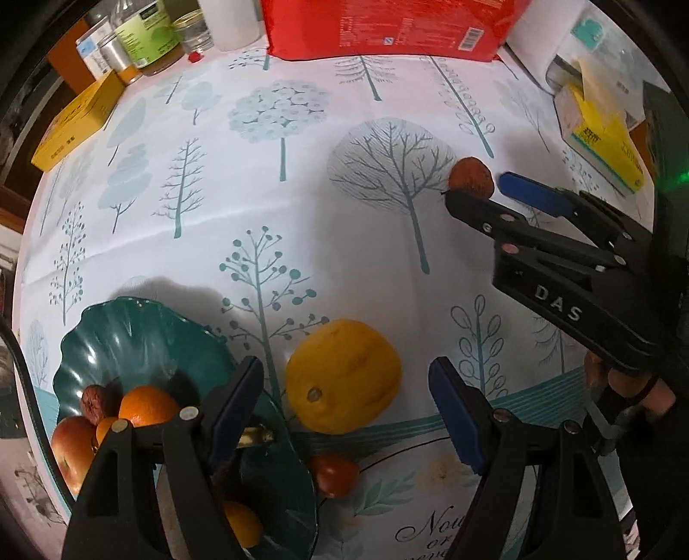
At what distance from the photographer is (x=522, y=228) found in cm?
9.7

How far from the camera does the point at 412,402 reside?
5.68 inches

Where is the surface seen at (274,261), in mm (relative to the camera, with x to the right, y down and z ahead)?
(-41, -19, 157)

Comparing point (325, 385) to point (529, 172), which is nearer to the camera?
point (325, 385)

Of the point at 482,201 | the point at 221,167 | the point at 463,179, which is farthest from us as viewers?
the point at 221,167

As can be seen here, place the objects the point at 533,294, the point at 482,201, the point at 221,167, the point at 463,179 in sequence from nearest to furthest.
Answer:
the point at 533,294 < the point at 482,201 < the point at 463,179 < the point at 221,167

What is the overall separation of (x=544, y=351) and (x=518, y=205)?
0.373 ft

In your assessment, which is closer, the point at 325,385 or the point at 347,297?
the point at 325,385

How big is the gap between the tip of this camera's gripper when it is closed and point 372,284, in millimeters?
50

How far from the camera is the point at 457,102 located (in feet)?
0.608

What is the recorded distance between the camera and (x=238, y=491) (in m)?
0.127

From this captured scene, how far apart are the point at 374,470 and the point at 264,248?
0.510 ft

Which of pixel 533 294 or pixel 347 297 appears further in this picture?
pixel 347 297

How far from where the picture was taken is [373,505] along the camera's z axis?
0.132 meters

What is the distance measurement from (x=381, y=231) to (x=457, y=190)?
0.054 metres

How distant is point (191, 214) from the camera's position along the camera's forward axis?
162mm

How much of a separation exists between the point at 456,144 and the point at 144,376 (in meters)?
0.289

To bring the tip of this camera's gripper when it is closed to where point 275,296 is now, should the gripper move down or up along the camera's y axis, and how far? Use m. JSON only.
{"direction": "up", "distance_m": 0.032}

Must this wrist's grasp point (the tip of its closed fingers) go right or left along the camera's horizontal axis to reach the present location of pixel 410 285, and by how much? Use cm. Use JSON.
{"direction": "right", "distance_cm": 4.0}

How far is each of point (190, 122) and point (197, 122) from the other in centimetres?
1.0

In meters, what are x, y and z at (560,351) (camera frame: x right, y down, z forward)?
(0.168, 0.046, 0.149)

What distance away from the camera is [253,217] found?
0.161 meters

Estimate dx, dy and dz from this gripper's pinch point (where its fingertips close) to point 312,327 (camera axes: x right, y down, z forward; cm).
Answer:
(-1.7, -1.4, 2.0)

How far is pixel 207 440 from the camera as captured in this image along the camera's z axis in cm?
6.4

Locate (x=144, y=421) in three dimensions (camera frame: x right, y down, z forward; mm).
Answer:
(-107, 70, 101)

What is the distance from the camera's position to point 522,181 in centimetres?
14.4

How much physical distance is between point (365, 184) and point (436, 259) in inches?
2.66
